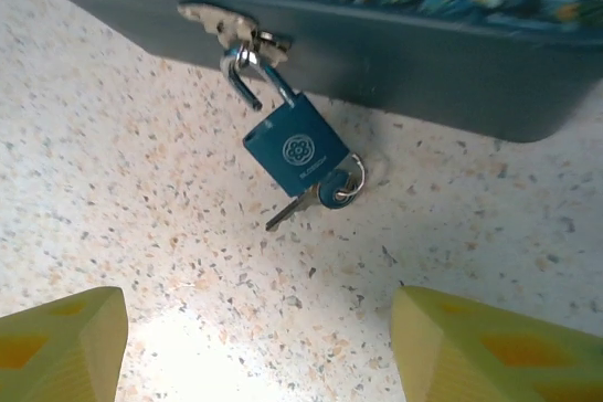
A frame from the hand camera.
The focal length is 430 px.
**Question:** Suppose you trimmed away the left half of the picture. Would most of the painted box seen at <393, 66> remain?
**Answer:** Yes

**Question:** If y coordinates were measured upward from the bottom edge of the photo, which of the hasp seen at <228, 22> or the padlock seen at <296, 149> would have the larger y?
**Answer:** The hasp

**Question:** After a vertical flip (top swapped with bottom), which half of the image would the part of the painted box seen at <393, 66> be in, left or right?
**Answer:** Right

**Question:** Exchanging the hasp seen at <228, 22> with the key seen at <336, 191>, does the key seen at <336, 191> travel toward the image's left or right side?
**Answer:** Left

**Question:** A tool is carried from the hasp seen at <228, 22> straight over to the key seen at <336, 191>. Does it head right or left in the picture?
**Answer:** Right

